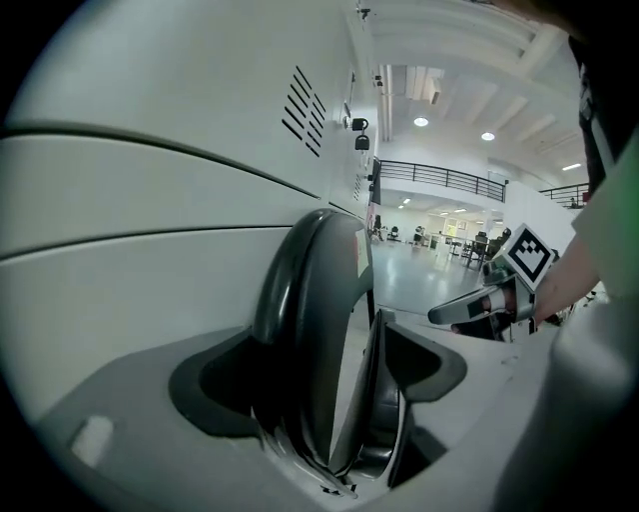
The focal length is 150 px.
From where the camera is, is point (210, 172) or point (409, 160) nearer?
point (210, 172)

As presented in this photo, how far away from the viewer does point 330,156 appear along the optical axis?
16.1 cm

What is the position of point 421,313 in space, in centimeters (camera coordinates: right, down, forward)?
(88.5, 53.7, 115.5)

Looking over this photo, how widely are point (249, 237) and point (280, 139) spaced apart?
0.063 m

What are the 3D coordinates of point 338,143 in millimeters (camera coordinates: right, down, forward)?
(22, -148, 177)

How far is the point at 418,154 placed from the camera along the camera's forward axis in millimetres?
5456

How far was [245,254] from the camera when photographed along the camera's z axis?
7.7 cm

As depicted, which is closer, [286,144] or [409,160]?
[286,144]

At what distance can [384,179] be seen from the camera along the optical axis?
625.7cm

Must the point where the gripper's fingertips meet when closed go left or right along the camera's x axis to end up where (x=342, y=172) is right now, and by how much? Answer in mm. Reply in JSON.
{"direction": "right", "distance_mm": 24}

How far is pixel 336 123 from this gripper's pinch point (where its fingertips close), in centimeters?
22.2

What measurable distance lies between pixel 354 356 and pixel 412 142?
832.0 centimetres

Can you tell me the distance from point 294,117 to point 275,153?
0.036 m

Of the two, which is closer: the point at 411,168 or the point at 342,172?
the point at 342,172

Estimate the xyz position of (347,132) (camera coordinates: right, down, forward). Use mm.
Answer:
(41, -196, 204)

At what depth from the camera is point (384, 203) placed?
21.013ft

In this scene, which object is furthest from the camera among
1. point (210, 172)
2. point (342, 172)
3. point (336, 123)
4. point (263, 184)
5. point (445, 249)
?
point (445, 249)

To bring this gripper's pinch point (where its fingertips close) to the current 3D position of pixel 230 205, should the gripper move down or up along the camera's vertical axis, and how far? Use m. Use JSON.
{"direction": "up", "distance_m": 0.075}

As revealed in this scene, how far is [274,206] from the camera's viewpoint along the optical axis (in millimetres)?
90

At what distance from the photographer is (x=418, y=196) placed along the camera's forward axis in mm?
5680

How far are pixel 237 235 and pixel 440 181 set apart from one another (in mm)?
8199

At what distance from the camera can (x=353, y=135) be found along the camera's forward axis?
24.0cm

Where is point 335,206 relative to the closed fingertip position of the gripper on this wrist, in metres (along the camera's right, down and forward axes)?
(0.012, -0.122, 0.105)

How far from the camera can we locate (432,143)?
501.9 cm

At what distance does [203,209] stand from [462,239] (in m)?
7.169

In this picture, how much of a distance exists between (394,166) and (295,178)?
7929 mm

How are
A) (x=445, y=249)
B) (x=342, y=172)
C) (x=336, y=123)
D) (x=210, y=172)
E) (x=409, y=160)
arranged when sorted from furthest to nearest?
(x=409, y=160), (x=445, y=249), (x=342, y=172), (x=336, y=123), (x=210, y=172)
